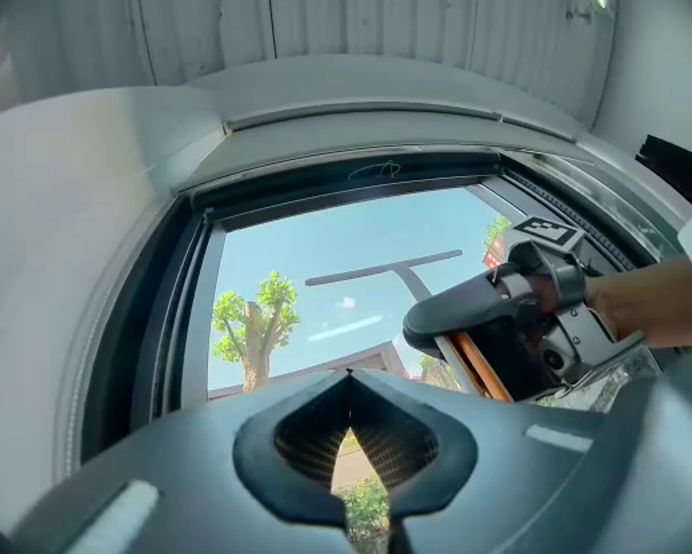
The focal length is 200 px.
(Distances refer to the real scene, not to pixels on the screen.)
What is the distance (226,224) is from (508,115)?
6.349ft

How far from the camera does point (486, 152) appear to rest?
451 mm

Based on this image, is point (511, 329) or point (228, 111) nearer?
point (511, 329)

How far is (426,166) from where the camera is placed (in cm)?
41.1

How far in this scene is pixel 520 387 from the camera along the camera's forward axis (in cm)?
11.6

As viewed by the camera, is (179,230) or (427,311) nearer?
(427,311)

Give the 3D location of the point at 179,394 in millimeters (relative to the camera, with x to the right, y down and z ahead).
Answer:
(-167, 119, 151)

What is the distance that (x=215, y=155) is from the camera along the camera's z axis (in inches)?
17.23

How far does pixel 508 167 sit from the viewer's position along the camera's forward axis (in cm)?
44.3

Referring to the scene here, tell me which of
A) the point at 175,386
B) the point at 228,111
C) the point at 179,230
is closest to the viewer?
the point at 175,386

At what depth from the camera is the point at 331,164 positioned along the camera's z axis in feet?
1.200

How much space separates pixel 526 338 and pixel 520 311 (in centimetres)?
3.0

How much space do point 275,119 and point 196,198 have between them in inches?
28.67

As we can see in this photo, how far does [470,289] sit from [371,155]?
350 millimetres

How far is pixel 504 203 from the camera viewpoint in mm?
466

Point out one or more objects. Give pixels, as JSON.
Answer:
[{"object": "squeegee blade", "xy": [383, 270]}]

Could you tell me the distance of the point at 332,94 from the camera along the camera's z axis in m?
0.777

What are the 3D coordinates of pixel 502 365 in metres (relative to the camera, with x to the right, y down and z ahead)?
(0.127, 0.072, 0.132)
